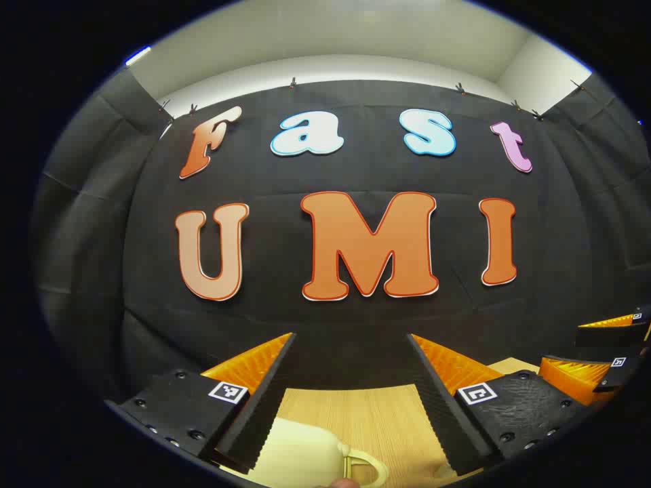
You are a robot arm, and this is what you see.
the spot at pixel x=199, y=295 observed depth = 62.6 cm
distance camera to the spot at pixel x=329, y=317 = 59.1 cm
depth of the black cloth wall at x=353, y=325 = 58.8 cm
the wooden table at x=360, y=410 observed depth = 46.5 cm
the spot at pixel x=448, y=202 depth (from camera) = 57.8 cm
